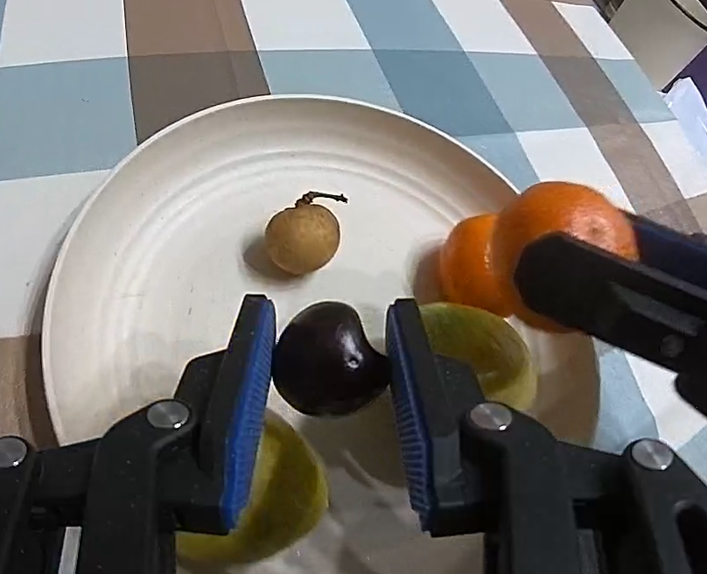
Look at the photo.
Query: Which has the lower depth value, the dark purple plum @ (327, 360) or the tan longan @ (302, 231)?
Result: The dark purple plum.
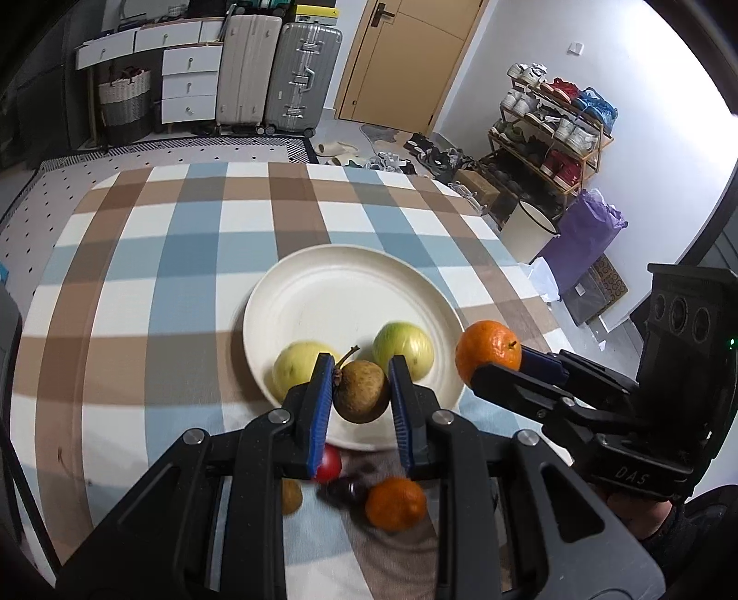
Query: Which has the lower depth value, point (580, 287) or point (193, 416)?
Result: Point (193, 416).
